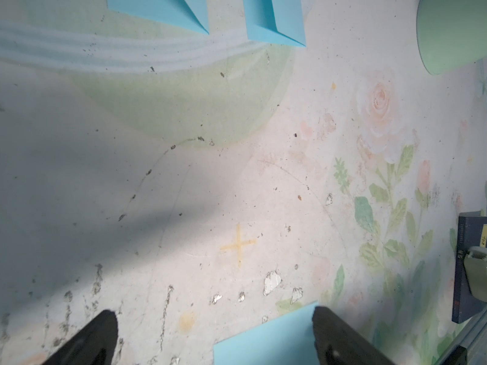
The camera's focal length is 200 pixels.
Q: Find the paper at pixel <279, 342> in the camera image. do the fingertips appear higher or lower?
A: higher
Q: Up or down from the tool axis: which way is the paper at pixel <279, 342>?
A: down
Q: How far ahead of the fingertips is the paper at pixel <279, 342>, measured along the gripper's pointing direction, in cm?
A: about 4.7 cm
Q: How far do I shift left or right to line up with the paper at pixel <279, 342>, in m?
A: right 0.059 m
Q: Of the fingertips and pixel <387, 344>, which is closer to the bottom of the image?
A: pixel <387, 344>
